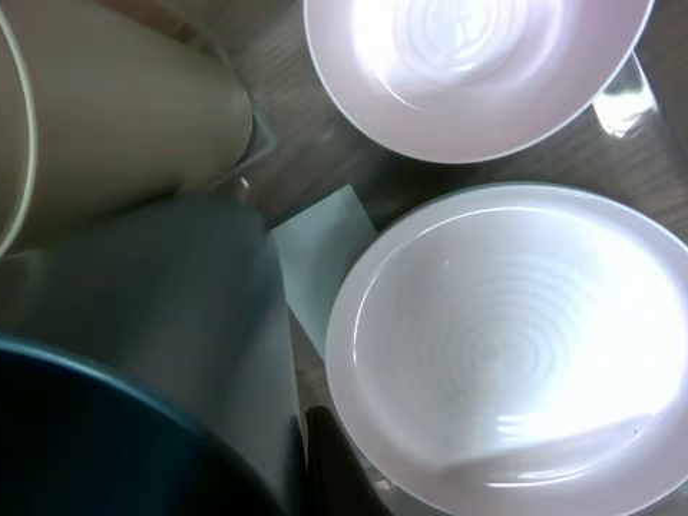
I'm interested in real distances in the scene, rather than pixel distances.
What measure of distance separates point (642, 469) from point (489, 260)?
0.13 metres

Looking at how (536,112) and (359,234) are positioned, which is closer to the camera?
(536,112)

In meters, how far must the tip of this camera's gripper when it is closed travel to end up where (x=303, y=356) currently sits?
0.21

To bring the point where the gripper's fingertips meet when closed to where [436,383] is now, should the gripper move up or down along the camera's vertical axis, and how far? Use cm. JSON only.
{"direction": "down", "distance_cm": 3.6}

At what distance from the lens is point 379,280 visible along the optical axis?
0.808 ft

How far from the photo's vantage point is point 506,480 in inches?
10.53

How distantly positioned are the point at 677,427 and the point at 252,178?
0.25 meters

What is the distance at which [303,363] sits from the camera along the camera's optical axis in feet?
1.00

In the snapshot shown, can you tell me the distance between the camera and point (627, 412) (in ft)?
0.80

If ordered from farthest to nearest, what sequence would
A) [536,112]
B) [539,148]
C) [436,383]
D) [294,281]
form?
1. [294,281]
2. [436,383]
3. [539,148]
4. [536,112]

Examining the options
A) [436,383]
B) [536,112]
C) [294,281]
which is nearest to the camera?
[536,112]

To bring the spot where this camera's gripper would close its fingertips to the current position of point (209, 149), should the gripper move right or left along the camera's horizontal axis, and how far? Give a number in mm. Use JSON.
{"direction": "left", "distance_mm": 54}

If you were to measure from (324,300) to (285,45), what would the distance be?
148 mm

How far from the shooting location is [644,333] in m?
0.23

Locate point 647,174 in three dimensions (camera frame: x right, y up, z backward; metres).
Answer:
(0.146, 0.041, -0.238)

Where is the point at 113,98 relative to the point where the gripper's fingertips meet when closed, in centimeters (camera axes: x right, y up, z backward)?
(-6.2, 8.4, -4.4)

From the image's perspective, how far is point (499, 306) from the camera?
0.809 feet

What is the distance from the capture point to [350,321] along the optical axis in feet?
0.83

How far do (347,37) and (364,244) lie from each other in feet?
0.38

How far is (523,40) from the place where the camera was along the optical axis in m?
0.19

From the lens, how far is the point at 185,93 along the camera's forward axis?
0.18 meters

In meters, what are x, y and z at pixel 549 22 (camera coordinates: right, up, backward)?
(0.078, 0.090, -0.184)

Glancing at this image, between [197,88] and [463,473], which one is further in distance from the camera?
[463,473]

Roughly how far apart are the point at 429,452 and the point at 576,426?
0.260 feet

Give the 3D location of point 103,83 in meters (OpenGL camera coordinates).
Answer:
(-0.072, 0.053, -0.134)

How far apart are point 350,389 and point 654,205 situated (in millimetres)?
181

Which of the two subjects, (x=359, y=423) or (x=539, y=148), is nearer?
(x=539, y=148)
